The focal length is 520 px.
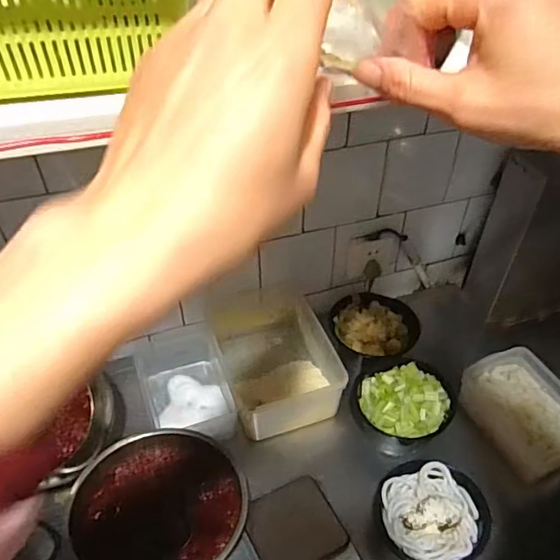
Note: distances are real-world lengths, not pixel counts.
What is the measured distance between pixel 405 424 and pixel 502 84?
26.03 inches

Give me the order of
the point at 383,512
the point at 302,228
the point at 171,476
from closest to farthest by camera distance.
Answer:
1. the point at 383,512
2. the point at 171,476
3. the point at 302,228

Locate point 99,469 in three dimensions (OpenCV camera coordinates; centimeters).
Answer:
(-26.3, 28.9, 76.6)

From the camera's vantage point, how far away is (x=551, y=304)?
1134mm

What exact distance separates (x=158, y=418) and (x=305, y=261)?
1.359 feet

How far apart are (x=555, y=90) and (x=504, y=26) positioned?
0.04 meters

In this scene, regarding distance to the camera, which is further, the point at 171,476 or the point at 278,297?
the point at 278,297

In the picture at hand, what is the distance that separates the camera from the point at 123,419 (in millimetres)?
943

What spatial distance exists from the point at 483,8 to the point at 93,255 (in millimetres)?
199

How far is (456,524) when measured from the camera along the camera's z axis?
722 mm

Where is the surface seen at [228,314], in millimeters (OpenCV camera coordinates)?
(-96, 81, 1055)

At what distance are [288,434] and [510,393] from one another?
16.59 inches

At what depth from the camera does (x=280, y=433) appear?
88.5 cm

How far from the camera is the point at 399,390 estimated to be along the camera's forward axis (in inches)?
33.66

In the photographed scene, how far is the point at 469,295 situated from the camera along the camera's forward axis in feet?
4.08

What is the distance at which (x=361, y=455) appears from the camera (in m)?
0.86

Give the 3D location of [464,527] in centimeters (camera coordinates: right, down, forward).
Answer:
(28.5, 38.2, 72.1)

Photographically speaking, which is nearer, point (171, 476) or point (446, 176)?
point (171, 476)

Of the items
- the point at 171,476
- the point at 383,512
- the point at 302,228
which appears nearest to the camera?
the point at 383,512

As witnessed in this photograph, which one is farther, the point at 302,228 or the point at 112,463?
the point at 302,228

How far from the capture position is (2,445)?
0.531 ft

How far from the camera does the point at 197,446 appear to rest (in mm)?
848

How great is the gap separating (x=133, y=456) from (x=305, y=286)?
47.5cm
